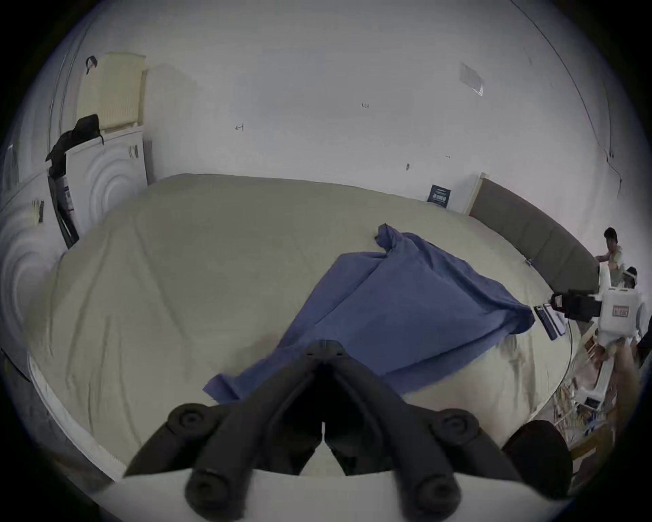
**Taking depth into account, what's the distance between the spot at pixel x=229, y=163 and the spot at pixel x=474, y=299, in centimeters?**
121.8 centimeters.

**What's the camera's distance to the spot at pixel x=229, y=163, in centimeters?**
90.1 centimeters.

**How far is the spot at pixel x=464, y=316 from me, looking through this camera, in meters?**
0.308 meters.

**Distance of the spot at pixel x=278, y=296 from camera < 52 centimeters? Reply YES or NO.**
YES.

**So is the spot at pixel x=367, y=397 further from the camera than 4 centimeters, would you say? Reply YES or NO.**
YES.

